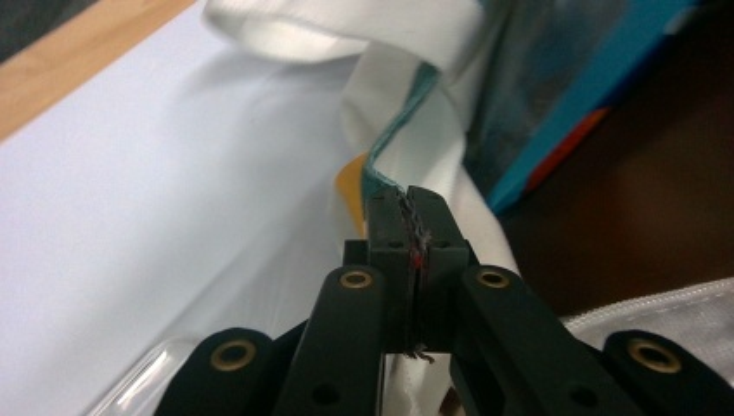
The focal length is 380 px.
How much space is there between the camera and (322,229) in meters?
0.198

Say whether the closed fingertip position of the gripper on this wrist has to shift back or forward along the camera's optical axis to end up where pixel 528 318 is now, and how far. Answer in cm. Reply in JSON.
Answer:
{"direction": "back", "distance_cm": 4.8}

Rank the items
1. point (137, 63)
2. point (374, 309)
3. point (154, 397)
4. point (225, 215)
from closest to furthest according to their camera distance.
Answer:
point (374, 309) → point (154, 397) → point (225, 215) → point (137, 63)

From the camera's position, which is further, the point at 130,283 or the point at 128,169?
the point at 128,169

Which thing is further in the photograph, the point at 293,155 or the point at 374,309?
the point at 293,155

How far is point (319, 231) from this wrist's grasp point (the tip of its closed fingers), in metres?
0.093

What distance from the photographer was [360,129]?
0.539 feet

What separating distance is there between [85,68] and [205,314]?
20.3 centimetres

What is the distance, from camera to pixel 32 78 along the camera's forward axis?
0.254m

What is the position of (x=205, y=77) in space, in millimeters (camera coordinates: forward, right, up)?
(232, -100, 81)

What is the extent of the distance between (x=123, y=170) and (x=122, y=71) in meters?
0.070

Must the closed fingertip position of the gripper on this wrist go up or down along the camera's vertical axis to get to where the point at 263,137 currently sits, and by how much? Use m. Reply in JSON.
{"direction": "up", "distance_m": 0.043}

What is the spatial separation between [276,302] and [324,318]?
0.129 m

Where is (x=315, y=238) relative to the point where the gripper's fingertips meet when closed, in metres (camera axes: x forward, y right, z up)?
(0.084, -0.036, -0.013)

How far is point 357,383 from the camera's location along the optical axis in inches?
2.01

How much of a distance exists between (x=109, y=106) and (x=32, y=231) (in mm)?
81

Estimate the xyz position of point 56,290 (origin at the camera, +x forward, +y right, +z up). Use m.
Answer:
(0.184, -0.154, -0.040)

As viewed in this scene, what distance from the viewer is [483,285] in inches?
2.86

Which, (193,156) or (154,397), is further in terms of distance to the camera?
(193,156)

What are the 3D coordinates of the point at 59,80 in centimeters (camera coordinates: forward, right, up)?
(25.3, -20.9, 8.7)

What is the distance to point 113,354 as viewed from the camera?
174 millimetres

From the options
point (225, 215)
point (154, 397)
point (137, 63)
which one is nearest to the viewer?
point (154, 397)

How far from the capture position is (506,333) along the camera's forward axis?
60mm

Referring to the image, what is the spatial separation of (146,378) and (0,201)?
129 mm

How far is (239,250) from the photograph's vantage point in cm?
19.3

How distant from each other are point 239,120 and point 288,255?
88 millimetres

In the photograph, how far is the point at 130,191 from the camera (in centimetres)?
20.4
